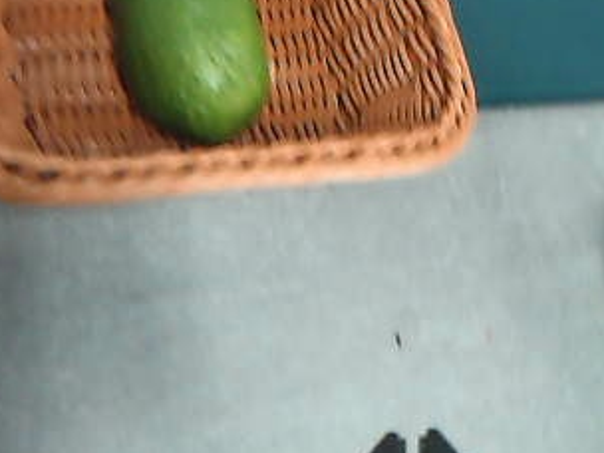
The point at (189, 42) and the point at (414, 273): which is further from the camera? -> The point at (414, 273) is the more distant one.
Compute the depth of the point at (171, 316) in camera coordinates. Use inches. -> Looks like 13.8 in.
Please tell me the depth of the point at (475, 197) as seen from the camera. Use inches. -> About 16.3 in.
